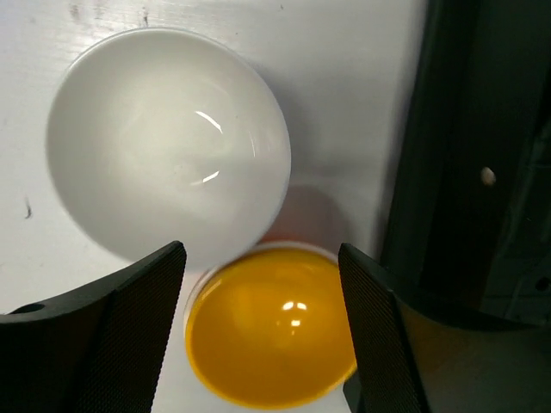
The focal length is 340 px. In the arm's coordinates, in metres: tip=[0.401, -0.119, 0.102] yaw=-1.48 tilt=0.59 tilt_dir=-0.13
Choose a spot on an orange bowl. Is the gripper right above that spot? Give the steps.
Orange bowl: at (271, 323)
Going straight down, the gripper lands at: (253, 218)
Offset right in the picture ≈ 0.014 m
Offset up in the picture ≈ -0.091 m
Picture right, in the arm's axes = (cos(yaw), sin(yaw)) = (cos(-1.48), sin(-1.48)) = (0.091, -0.996)
Picture up, in the arm's axes = (-sin(yaw), cos(yaw)) = (0.996, 0.091)
Move = offset right × picture right + offset up × picture up = 0.014 × (0.091, -0.996) + (-0.091) × (0.996, 0.091) = (-0.089, -0.022) m
Target = tip + move = (0.401, -0.119) + (-0.089, -0.022) = (0.312, -0.141) m
Length of the move = √((-0.089)² + (-0.022)²) = 0.092 m
Lined up (within 0.02 m)? 0.092 ≥ 0.02, so no
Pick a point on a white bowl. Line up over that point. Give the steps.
White bowl: at (164, 138)
Going straight down, the gripper lands at: (253, 218)
Offset right in the picture ≈ -0.054 m
Offset up in the picture ≈ 0.039 m
Picture right, in the arm's axes = (cos(yaw), sin(yaw)) = (cos(-1.48), sin(-1.48)) = (0.091, -0.996)
Picture up, in the arm's axes = (-sin(yaw), cos(yaw)) = (0.996, 0.091)
Move = offset right × picture right + offset up × picture up = -0.054 × (0.091, -0.996) + 0.039 × (0.996, 0.091) = (0.034, 0.057) m
Target = tip + move = (0.401, -0.119) + (0.034, 0.057) = (0.435, -0.062) m
Length of the move = √(0.034² + 0.057²) = 0.066 m
Lined up already (within 0.02 m)? 0.066 ≥ 0.02, so no
